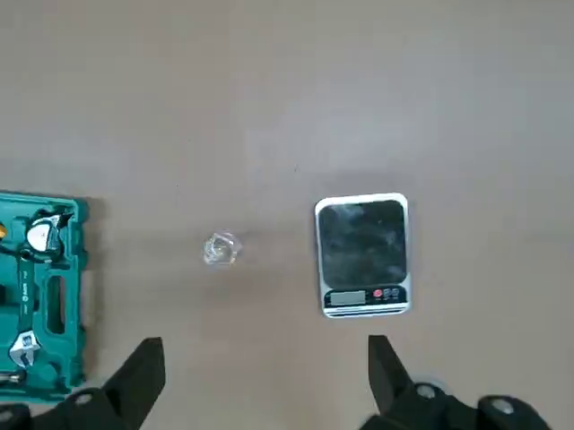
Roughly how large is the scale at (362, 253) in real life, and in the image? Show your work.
Real size ~ 20.4 cm
Opposite edges: (360, 195), (367, 316)
Size in pixels = sqrt((367 - 360)**2 + (316 - 195)**2) = 121 px
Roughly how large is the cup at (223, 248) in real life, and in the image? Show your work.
Real size ~ 6.4 cm
Opposite edges: (204, 248), (241, 248)
Size in pixels = 241 - 204 = 37 px
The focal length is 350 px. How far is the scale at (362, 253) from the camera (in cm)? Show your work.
Distance = focal length * real size / size in pixels = 350 * 20.4 / 121 = 59.0 cm
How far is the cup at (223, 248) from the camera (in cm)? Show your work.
Distance = focal length * real size / size in pixels = 350 * 6.4 / 37 = 60.5 cm
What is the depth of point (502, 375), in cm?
61.0
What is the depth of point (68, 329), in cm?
57.0
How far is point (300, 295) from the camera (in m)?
0.599
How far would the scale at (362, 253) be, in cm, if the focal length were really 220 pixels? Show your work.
Distance = focal length * real size / size in pixels = 220 * 20.4 / 121 = 37.1 cm
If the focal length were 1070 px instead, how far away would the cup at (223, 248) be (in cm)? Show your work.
Distance = focal length * real size / size in pixels = 1070 * 6.4 / 37 = 185.1 cm
